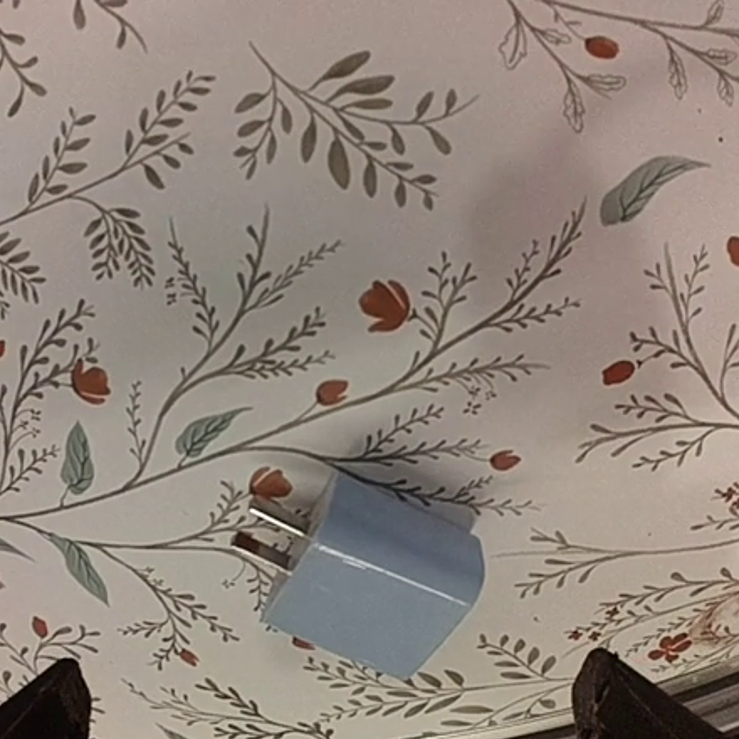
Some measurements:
So is the plug @ (380, 578) left of the fingers, or right of them? right
How far is it, along the gripper's heading, from the fingertips to the plug @ (380, 578)? 3.4 centimeters
